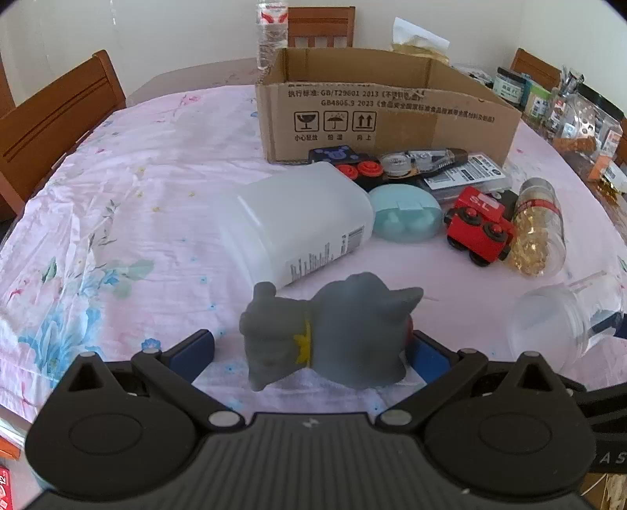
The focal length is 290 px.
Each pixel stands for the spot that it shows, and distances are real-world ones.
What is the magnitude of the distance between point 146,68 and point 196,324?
1503mm

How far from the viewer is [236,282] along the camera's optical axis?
0.175 meters

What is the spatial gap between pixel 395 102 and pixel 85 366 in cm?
25.8

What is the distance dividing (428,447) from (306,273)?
12.0 cm

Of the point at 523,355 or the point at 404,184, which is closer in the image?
the point at 523,355

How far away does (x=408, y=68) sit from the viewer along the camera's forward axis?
37.5 centimetres

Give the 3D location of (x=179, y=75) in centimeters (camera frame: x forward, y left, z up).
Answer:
(53.6, 30.9, 44.5)

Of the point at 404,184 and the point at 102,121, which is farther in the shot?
the point at 102,121

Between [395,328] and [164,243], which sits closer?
[395,328]

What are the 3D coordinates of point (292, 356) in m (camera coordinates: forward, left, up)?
(0.112, 0.007, -0.037)

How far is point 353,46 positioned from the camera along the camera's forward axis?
1066 millimetres

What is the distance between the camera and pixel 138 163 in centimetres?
26.3

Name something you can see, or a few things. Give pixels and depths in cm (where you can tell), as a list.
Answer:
- tape dispenser [419,159]: 22.4 cm
- red toy train [478,231]: 17.1 cm
- water bottle [270,31]
- open cardboard box [376,117]: 21.8 cm
- white plastic container [289,223]: 15.2 cm
- teal case [403,218]: 18.5 cm

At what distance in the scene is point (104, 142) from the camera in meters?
0.314

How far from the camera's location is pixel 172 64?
103.9 cm

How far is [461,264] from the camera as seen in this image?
184 millimetres

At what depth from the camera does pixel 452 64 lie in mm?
1095

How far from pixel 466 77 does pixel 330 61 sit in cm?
20.5
